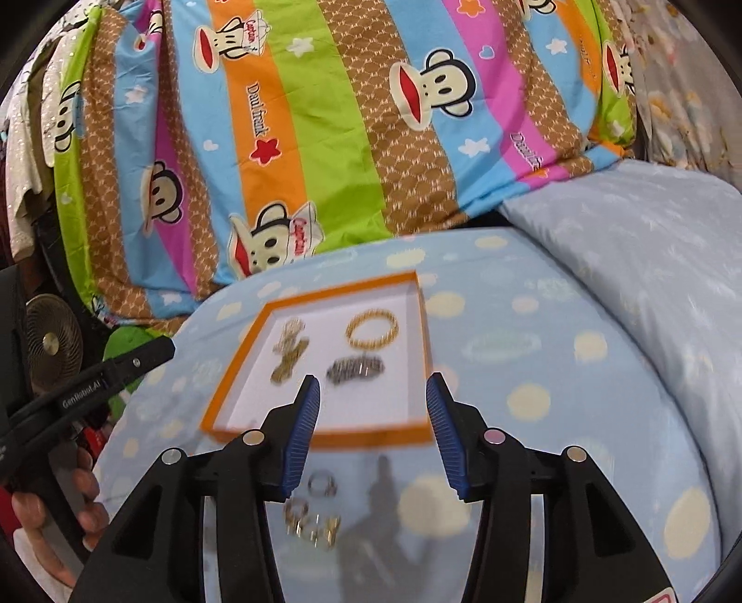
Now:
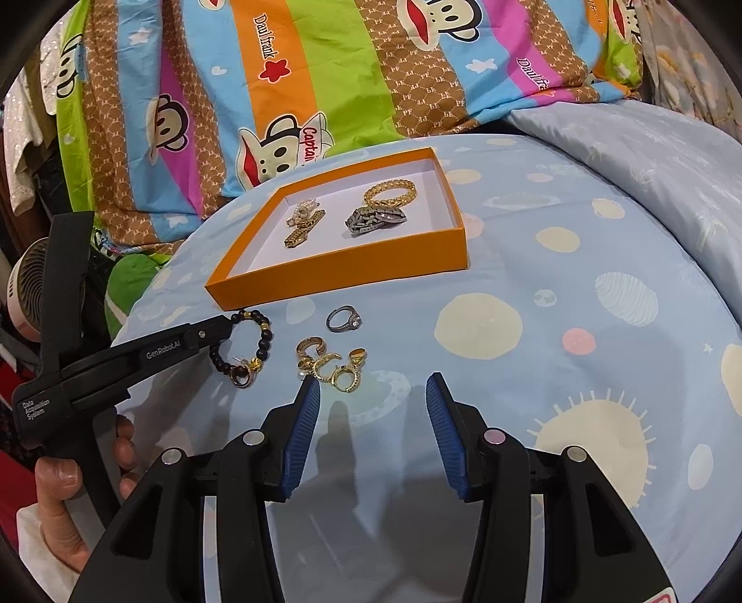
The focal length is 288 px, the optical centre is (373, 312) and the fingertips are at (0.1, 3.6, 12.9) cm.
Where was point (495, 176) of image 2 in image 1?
[479, 304]
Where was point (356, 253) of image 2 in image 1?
[331, 435]
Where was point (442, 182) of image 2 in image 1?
[422, 328]
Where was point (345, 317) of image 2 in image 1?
[324, 483]
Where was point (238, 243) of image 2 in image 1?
[228, 375]
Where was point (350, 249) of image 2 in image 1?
[328, 434]
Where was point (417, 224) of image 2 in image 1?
[394, 380]
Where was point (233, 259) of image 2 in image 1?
[223, 395]
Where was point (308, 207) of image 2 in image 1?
[294, 331]
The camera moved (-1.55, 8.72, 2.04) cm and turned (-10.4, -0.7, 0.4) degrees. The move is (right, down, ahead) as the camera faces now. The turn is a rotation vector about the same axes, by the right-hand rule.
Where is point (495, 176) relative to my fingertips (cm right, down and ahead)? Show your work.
Match in image 1: (479, 304)
Lens distortion: too large to triangulate
Estimated depth ≈ 27.0 cm
Right of the camera ≈ 13.5 cm
Down from the camera ≈ -15.0 cm
Offset = (right, down, depth) − fingertips = (13.5, -15.0, 27.0) − (0.1, 3.6, 12.9) = (13.4, -18.6, 14.1) cm
Between the fingers? no
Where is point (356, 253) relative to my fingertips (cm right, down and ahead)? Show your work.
Match in image 1: (331, 435)
Lens distortion: too large to triangulate
Estimated depth ≈ 17.8 cm
Right of the camera ≈ -1.0 cm
Down from the camera ≈ -3.8 cm
Offset = (right, down, depth) − fingertips = (-1.0, -3.8, 17.8) − (0.1, 3.6, 12.9) = (-1.1, -7.4, 4.9) cm
Between the fingers? no
